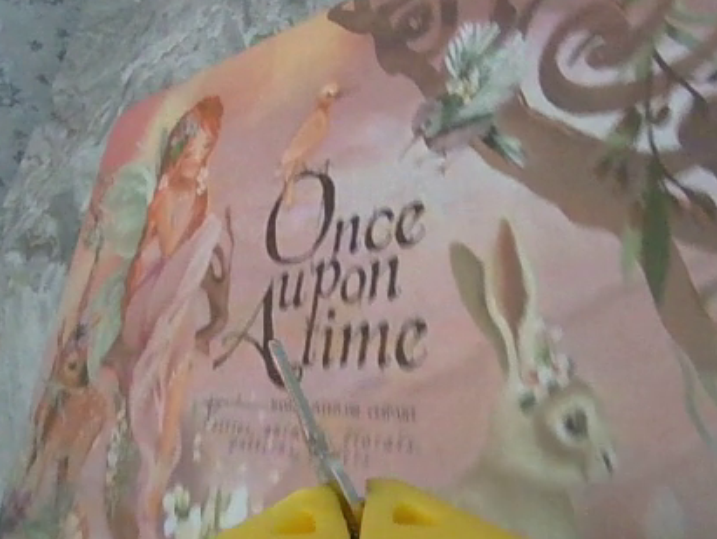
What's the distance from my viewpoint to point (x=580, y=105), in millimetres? 135 millimeters
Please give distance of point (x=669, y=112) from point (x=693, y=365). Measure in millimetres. 46 millimeters
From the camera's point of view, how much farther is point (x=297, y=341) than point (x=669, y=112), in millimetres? 46 millimeters
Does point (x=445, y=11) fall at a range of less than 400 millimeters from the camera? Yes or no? yes
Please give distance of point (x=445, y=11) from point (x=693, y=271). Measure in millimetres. 94 millimeters
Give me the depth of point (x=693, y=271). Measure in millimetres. 111 millimeters
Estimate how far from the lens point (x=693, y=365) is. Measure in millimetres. 107 millimeters
